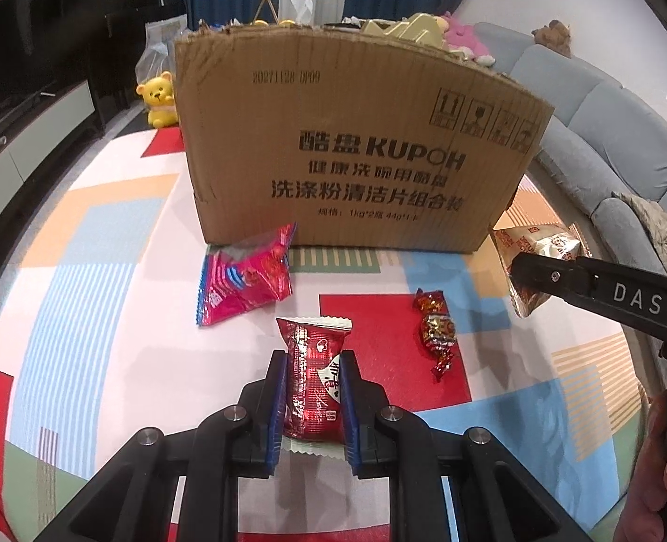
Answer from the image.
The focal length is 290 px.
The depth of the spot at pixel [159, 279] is 7.4 inches.
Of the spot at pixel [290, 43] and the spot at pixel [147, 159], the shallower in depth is the spot at pixel [290, 43].
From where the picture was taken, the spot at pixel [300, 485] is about 4.8 inches away.
